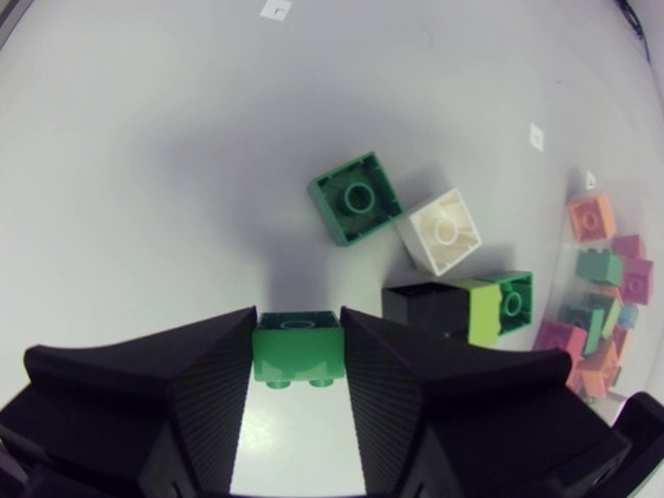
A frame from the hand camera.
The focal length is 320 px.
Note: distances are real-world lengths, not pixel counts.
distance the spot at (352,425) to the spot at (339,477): 4 centimetres
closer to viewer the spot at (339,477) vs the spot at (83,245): the spot at (83,245)
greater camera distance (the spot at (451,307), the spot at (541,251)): the spot at (541,251)
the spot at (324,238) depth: 15 centimetres
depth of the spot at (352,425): 16 centimetres
